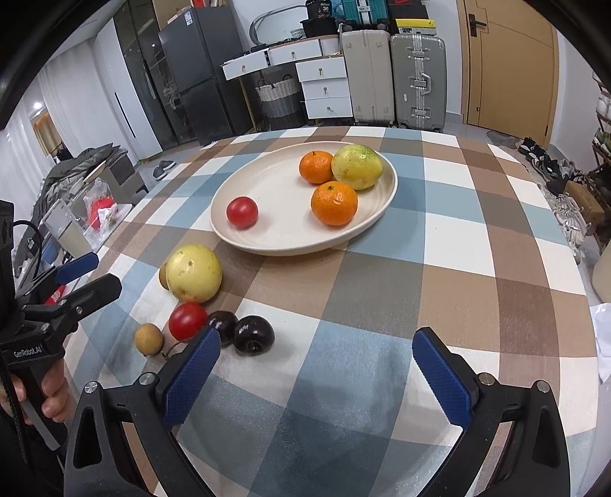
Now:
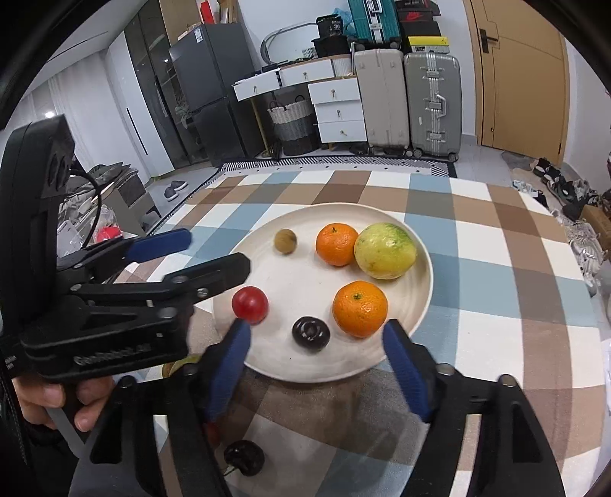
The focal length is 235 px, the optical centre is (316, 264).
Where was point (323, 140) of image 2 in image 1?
[309, 117]
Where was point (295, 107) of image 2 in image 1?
[282, 85]
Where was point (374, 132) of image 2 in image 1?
[360, 108]
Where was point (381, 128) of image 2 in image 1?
[366, 104]
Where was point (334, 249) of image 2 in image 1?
[314, 167]
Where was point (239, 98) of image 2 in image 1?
[227, 78]
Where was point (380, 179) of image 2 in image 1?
[358, 131]
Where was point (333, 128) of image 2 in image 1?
[319, 105]
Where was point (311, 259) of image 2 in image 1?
[295, 182]
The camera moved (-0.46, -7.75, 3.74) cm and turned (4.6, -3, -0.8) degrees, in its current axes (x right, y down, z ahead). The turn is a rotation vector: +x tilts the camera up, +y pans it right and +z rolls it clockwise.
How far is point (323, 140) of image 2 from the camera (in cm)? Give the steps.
In image 1: (309, 117)
Lens distortion: too large to triangulate
Depth by eye ≈ 174.3 cm
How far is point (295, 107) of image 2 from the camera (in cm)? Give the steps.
In image 1: (282, 85)
Lens distortion: too large to triangulate
Depth by eye ≈ 163.2 cm
